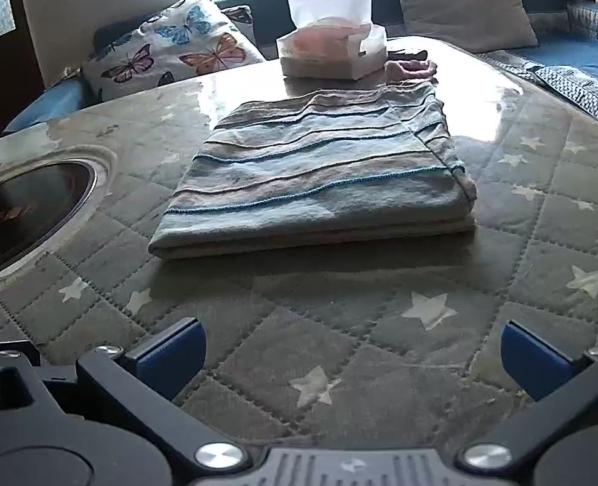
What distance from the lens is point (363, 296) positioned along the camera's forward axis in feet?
0.77

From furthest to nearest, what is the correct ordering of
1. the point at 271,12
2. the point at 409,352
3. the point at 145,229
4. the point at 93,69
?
the point at 271,12 → the point at 93,69 → the point at 145,229 → the point at 409,352

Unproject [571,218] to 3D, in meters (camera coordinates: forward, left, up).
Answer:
(0.250, -0.169, 0.014)

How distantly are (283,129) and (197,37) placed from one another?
1.43m

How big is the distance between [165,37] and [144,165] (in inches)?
54.81

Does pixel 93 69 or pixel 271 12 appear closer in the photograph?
pixel 93 69

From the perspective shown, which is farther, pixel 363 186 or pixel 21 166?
pixel 21 166

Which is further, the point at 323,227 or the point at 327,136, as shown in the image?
the point at 327,136

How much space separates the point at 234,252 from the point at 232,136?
0.13 m

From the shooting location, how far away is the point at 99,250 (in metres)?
0.32

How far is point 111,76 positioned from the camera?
5.076 feet

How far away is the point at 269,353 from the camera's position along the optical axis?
21.5 cm

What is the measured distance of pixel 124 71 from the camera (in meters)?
1.54

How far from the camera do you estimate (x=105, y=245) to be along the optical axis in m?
0.32

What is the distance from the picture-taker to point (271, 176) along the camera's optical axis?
314mm

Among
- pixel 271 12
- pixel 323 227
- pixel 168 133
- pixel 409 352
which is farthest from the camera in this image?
pixel 271 12

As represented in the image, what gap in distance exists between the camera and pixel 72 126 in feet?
2.01

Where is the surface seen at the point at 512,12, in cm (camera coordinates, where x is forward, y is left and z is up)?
(169.0, -93.5, 102.6)

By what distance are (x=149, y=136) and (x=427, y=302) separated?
0.40m

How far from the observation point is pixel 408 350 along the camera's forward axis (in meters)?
0.20

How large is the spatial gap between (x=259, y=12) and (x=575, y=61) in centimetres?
132.8

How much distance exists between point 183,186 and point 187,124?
0.21 meters

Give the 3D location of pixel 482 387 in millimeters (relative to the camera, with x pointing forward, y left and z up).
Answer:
(173, -75, -62)
